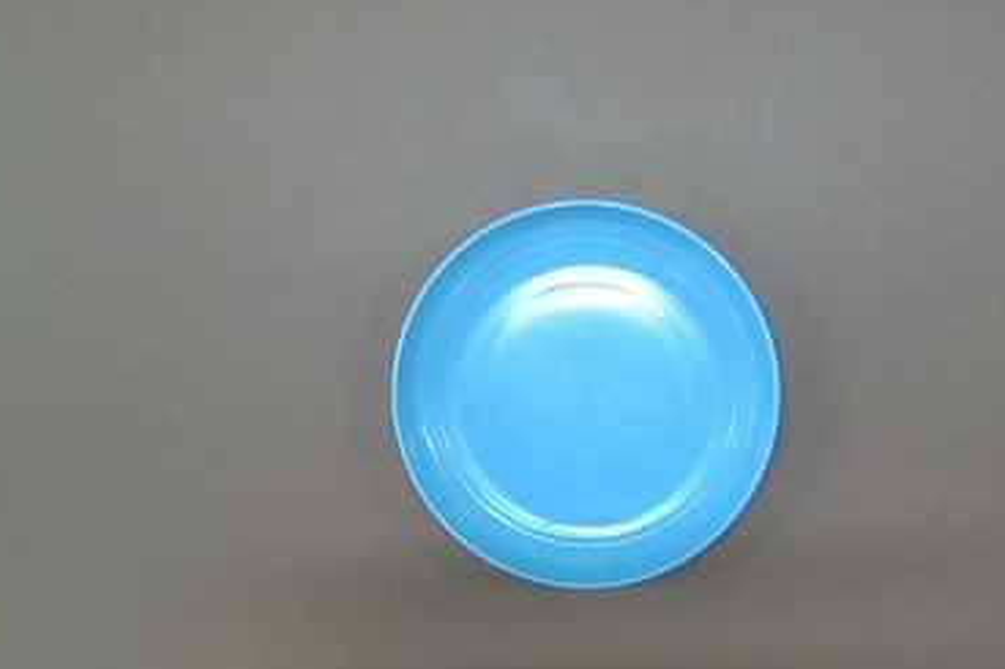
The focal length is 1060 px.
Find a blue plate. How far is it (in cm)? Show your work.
Pixel: (583, 394)
Edge pixels: (391, 394), (782, 394)
Apparent size = 782 − 391 = 391 px
Real size ≈ 19.9 cm
Depth = focal length × real size / apparent size = 1060 × 19.9 / 391 = 53.9 cm
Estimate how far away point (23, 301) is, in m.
0.561
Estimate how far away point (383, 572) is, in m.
0.577
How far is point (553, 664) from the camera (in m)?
0.582
